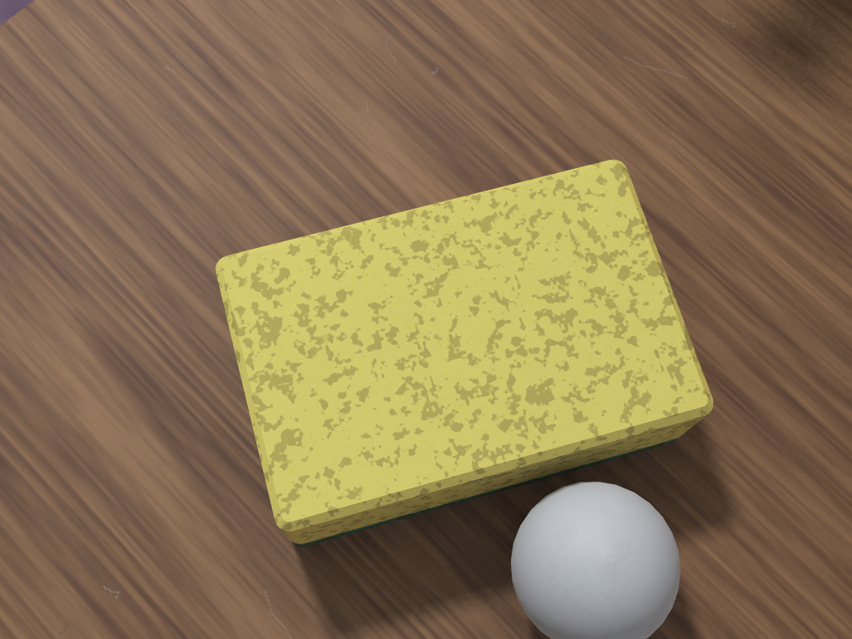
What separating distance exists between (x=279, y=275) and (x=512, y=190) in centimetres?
6.6

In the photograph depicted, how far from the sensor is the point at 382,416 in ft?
0.87

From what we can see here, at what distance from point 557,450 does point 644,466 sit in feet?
0.16

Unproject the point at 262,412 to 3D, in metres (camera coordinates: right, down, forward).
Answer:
(-0.041, 0.023, 0.265)

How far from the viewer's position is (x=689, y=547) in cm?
29.6

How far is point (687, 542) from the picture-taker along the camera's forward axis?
297mm

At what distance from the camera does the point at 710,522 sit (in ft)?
0.98

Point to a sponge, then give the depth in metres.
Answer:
(458, 350), 0.271 metres

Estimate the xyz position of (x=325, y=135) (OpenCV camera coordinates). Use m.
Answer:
(-0.031, -0.058, 0.333)

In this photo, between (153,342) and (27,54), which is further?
(27,54)

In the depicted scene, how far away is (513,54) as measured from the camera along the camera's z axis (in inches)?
13.51

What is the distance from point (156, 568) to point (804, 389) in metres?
0.19

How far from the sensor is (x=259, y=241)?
32.1 cm

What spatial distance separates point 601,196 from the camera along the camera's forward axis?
28.5 cm

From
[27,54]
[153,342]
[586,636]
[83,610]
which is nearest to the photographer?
[586,636]

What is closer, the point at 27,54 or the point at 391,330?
the point at 391,330

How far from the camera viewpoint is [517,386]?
0.27m

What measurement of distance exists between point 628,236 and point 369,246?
0.226ft
